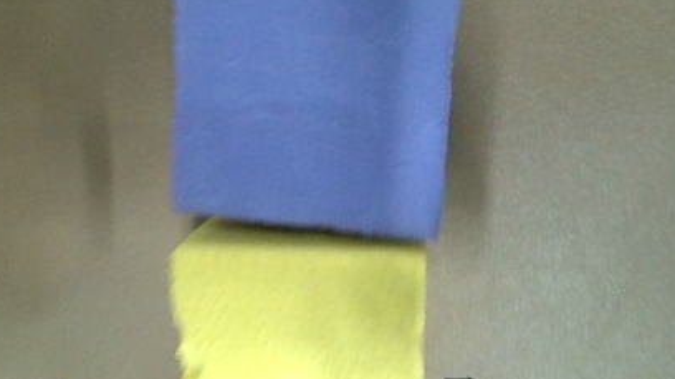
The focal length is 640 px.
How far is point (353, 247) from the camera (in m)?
0.142
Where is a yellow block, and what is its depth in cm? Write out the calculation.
Position in the image: (300, 325)
Opposite edges: (182, 362), (422, 362)
Size in the image = 422 − 182 = 240 px
Actual size ≈ 5.6 cm
Depth = focal length × actual size ÷ size in the image = 640 × 5.6 ÷ 240 = 14.9 cm
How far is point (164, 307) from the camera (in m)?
0.219
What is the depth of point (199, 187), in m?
0.148
